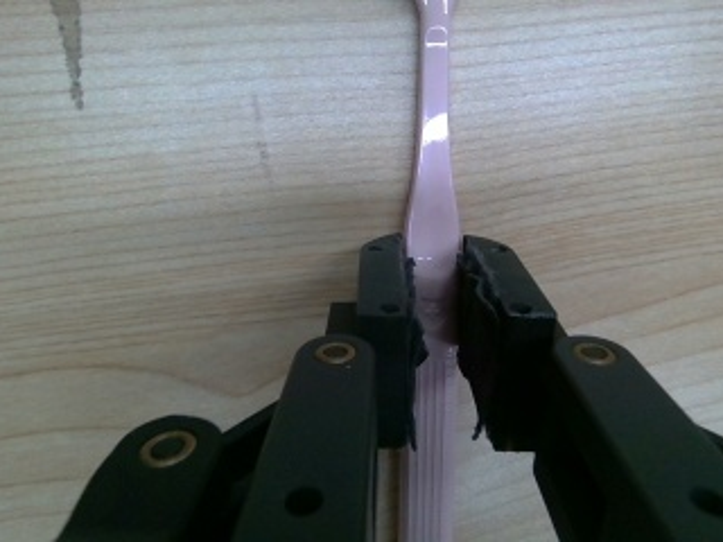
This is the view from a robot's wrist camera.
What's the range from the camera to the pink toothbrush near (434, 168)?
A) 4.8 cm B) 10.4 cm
B)

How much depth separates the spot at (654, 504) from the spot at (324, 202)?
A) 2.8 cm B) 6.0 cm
B)

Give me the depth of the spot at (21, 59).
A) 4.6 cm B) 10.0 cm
B)

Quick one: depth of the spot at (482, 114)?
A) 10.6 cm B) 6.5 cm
A)

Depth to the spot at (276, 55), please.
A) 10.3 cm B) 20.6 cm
A)

